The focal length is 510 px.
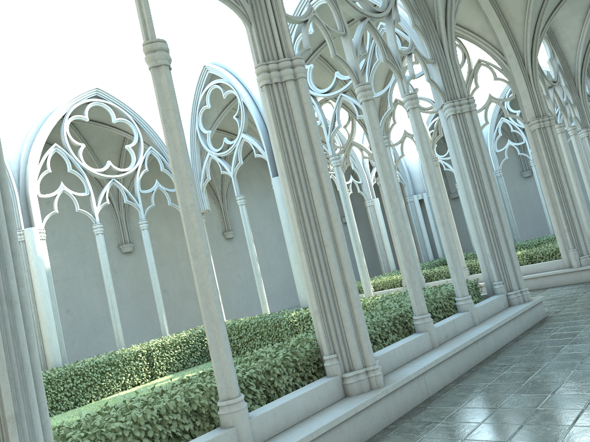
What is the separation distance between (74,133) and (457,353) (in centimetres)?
1350

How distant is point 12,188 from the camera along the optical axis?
454 inches

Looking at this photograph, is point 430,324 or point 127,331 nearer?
point 430,324

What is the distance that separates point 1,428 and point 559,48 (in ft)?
56.9

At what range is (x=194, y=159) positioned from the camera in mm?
14509

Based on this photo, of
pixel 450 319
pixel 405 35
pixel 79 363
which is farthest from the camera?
pixel 79 363

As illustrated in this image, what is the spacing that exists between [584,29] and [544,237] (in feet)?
26.6

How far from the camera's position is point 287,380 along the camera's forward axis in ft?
18.2

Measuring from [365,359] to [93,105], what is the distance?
1117 cm

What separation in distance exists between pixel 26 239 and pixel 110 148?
20.7ft

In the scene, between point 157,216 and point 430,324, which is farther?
point 157,216

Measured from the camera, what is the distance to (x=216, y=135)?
64.8ft

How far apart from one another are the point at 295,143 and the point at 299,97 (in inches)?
20.7

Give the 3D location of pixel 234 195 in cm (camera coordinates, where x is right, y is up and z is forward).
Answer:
(-261, 107, 2191)

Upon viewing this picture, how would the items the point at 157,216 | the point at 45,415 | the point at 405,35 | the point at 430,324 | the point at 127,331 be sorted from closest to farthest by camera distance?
1. the point at 45,415
2. the point at 430,324
3. the point at 405,35
4. the point at 127,331
5. the point at 157,216

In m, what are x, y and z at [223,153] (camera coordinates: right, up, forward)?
(-1.90, 1.81, 13.64)

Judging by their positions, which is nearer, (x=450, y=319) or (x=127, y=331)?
(x=450, y=319)

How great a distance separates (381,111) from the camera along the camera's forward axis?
51.3 feet

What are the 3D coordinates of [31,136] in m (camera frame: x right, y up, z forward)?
(-6.35, 2.05, 12.33)

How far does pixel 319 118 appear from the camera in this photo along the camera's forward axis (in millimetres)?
11386

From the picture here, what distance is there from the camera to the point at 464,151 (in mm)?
8977

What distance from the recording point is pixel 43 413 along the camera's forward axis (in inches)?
130

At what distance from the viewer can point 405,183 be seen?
2405 cm
